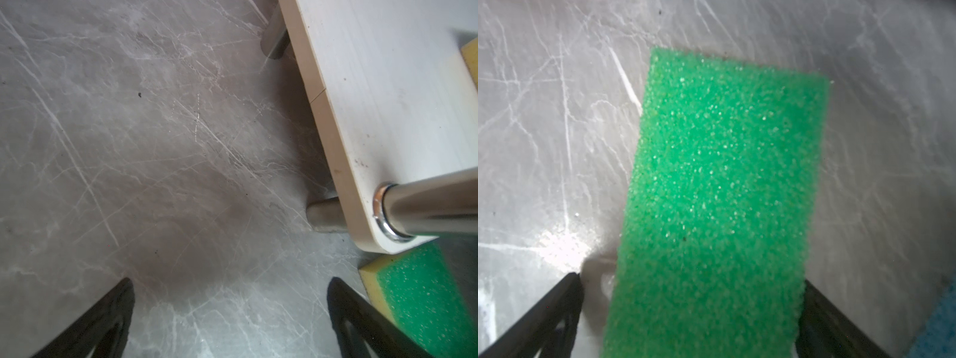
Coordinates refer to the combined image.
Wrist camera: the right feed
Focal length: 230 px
How far are the gripper fingertips from the green sponge at (720, 187)?
A) 3 cm
B) 2 cm
C) 1 cm
D) 4 cm
-> D
